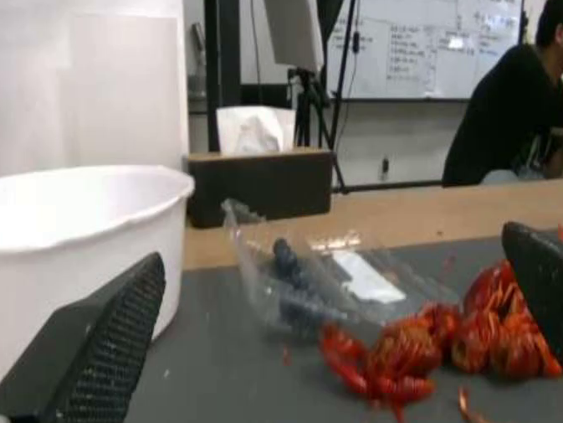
1. Let me know the depth of the surface at (425, 43). [millimetres] Digits only.
2586
2. Let me know the depth of the surface at (470, 85). [millimetres] Digits only.
2724
3. please estimate depth for the surface at (446, 226)
[millimetres] Digits only.
614
4. The surface at (188, 245) or the surface at (42, 201), farther from camera?
surface at (188, 245)
5. I'd like the distance from the camera to the surface at (150, 60). [millimetres] Digits only.
630
